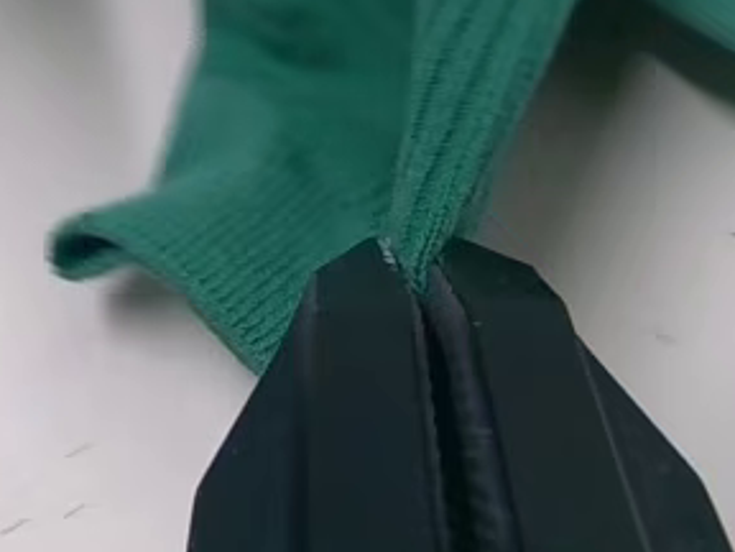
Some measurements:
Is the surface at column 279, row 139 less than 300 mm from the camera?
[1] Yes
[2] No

1

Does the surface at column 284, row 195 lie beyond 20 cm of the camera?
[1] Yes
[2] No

2

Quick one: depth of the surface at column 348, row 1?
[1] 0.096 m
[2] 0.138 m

2

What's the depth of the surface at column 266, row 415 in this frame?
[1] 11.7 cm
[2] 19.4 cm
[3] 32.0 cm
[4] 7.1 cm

4

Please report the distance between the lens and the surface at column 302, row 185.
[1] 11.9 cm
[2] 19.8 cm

1

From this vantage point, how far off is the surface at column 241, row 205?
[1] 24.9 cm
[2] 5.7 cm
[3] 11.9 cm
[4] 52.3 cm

3

